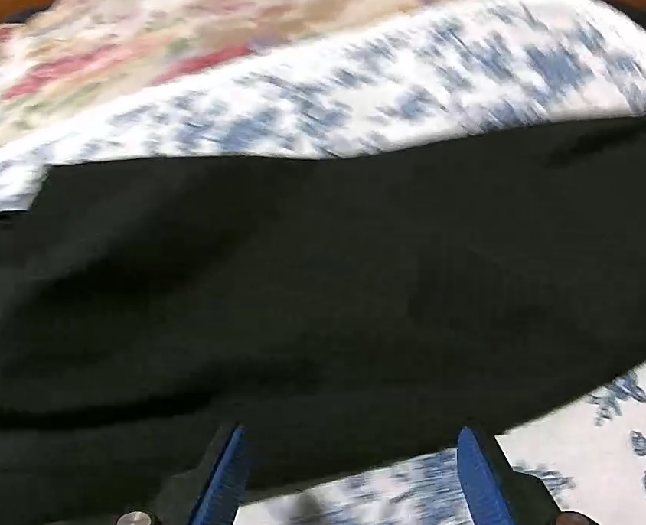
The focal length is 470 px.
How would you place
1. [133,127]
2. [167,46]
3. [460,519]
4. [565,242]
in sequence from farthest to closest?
[167,46] → [133,127] → [565,242] → [460,519]

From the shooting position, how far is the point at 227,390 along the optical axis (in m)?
0.159

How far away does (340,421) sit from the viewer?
150mm

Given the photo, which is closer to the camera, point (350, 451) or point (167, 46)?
point (350, 451)

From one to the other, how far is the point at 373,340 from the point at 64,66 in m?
0.815

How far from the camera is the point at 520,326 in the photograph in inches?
6.33

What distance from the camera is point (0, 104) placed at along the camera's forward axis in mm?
628

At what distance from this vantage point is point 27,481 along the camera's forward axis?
0.447ft

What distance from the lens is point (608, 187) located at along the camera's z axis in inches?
7.85

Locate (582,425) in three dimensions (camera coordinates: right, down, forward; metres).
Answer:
(0.088, 0.054, 0.137)

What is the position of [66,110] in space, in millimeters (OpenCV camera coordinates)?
(-310, -191, 496)

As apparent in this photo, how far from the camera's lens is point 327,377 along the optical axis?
0.521 feet

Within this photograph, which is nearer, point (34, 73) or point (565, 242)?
point (565, 242)

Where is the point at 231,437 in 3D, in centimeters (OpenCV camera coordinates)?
(-2.2, 4.0, 10.4)

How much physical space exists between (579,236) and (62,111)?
0.561m

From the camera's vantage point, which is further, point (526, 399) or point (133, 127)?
point (133, 127)

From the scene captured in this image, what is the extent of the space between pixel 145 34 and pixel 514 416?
816 mm

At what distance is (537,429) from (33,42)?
129.0 cm

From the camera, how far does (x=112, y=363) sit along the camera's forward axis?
16.4 cm

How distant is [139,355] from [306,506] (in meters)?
0.081

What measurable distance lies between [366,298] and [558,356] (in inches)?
2.89

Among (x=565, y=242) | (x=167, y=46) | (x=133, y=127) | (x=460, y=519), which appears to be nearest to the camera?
(x=460, y=519)

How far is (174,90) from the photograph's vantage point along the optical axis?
401 mm
